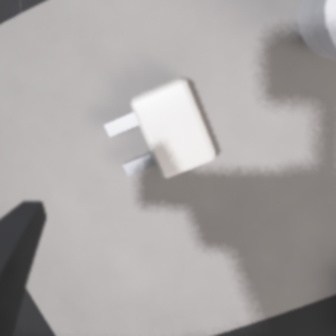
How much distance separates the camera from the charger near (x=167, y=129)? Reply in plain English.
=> From the viewpoint of this photo, the charger near (x=167, y=129) is 21.3 cm away.
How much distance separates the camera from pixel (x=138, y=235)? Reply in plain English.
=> From the viewpoint of this photo, pixel (x=138, y=235) is 25.0 cm away.
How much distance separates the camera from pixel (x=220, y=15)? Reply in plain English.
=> From the viewpoint of this photo, pixel (x=220, y=15) is 21.4 cm away.
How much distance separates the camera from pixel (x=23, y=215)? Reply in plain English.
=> From the viewpoint of this photo, pixel (x=23, y=215) is 10.4 cm away.
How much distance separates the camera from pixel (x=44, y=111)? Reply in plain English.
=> From the viewpoint of this photo, pixel (x=44, y=111) is 23.3 cm away.
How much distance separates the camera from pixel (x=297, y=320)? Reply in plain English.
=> From the viewpoint of this photo, pixel (x=297, y=320) is 26.0 cm away.
